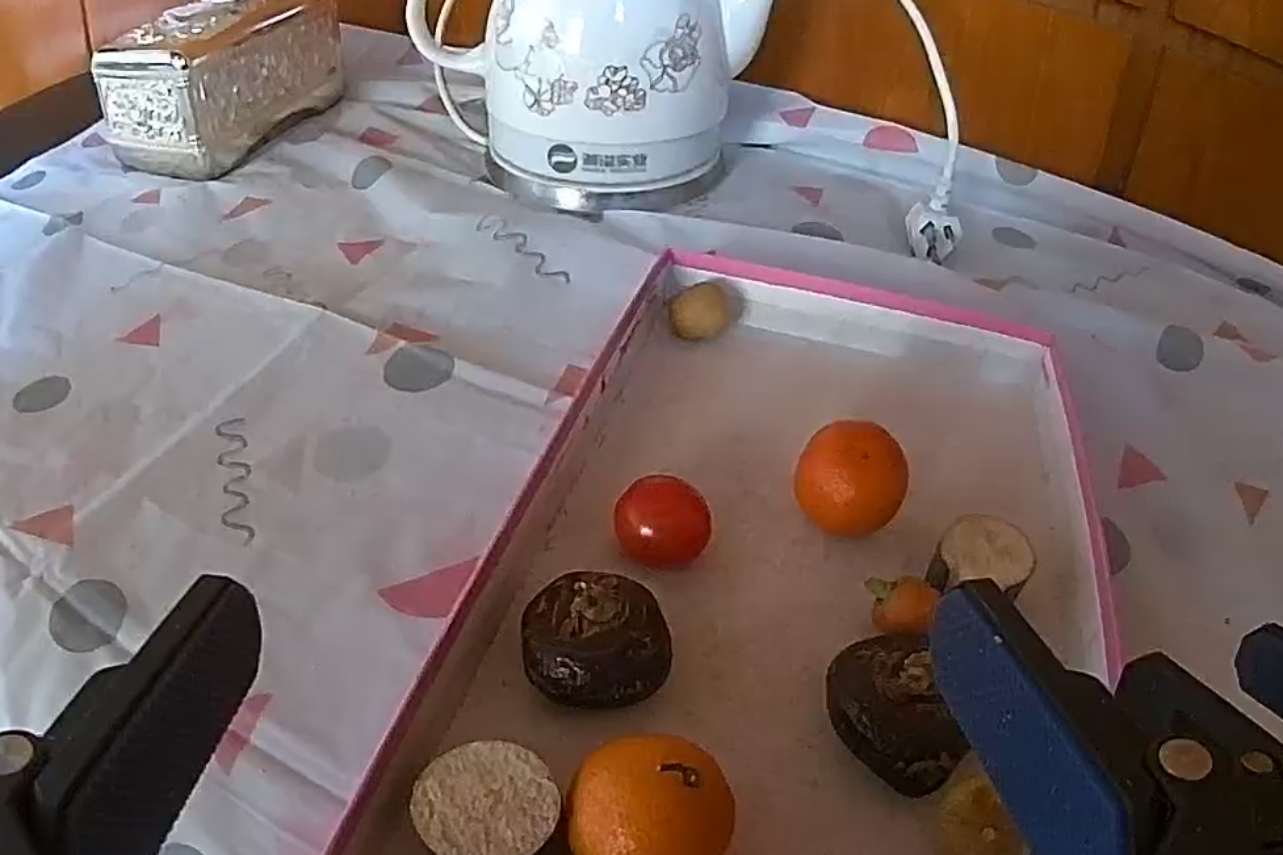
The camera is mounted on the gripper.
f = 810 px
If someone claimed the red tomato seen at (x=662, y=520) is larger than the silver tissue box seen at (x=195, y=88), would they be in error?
yes

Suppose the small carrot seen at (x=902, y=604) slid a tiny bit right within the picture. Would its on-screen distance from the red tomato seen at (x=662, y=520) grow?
yes

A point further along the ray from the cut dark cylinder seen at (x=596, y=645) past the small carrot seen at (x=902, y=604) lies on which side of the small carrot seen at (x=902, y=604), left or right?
right

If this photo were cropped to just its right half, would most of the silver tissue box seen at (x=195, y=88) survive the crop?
no

